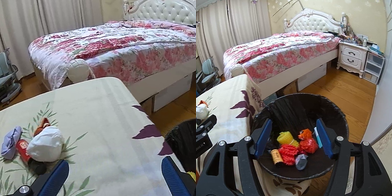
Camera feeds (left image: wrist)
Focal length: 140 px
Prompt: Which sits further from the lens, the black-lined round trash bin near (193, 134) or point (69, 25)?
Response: point (69, 25)

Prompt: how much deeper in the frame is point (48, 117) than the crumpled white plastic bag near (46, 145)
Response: ~4.4 in

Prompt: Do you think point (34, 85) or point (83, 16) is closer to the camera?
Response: point (34, 85)

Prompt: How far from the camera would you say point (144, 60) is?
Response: ~30.2 in

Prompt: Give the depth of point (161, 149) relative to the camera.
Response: ~6.7 in

